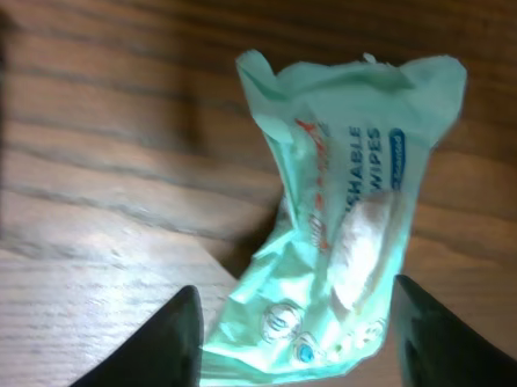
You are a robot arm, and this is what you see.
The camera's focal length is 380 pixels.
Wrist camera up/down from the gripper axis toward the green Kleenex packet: Up
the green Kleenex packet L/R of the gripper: Right
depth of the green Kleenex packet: 102 millimetres
